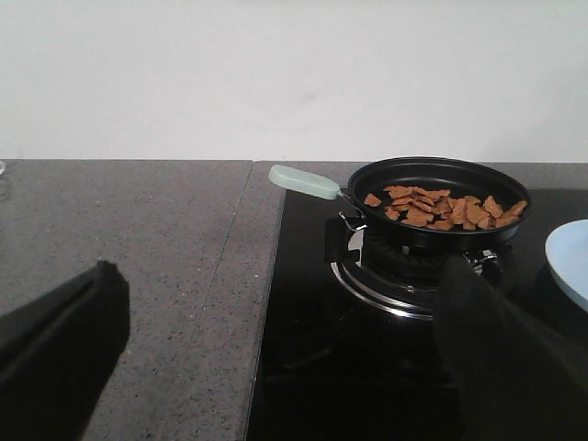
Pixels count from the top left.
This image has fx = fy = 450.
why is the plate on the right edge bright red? It's not red, it's pale bluish white.
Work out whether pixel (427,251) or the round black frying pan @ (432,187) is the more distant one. round black frying pan @ (432,187)
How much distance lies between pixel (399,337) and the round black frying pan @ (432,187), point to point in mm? 179
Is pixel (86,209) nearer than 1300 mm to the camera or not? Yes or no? Yes.
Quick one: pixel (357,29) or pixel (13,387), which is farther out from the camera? pixel (357,29)
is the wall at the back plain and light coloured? Yes, the back wall is plain and whitish.
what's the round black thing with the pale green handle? It's a frying pan.
